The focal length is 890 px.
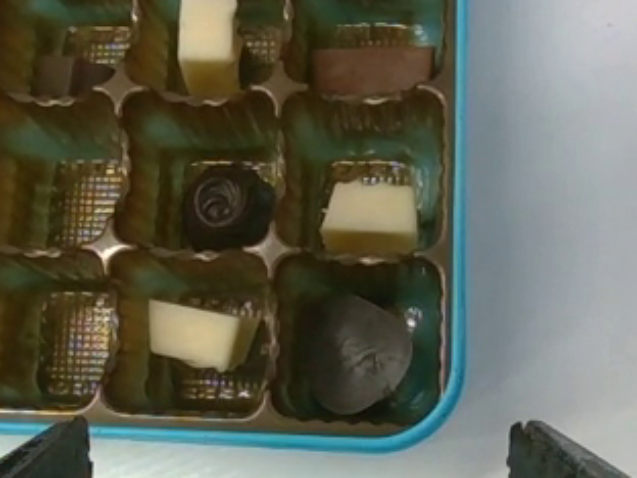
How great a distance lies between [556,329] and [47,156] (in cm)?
16.0

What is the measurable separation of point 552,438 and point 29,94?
180 millimetres

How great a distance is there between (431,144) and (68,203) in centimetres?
11.1

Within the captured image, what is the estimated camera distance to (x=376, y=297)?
24.6cm

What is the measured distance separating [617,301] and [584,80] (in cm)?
6.8

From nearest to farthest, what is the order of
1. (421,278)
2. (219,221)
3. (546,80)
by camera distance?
1. (421,278)
2. (219,221)
3. (546,80)

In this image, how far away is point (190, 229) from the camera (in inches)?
10.20

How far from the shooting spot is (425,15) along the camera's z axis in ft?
0.890

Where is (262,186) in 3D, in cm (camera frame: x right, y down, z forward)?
(-1.6, -1.4, 25.5)

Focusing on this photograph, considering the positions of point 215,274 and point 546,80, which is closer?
point 215,274

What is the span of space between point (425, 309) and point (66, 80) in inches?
4.82

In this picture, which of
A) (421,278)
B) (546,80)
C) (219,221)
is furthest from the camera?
(546,80)

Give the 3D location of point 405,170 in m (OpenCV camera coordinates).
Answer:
(0.026, -0.019, 0.265)

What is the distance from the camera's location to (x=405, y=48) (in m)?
0.255

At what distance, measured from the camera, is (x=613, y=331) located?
0.845 feet

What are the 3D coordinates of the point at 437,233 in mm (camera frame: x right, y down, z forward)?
(29, -1, 216)

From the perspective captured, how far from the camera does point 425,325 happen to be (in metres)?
0.244

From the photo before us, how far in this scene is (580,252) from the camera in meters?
0.264

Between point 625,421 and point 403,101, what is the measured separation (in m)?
0.112

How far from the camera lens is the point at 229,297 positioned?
0.800 feet

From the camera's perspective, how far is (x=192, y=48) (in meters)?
0.250
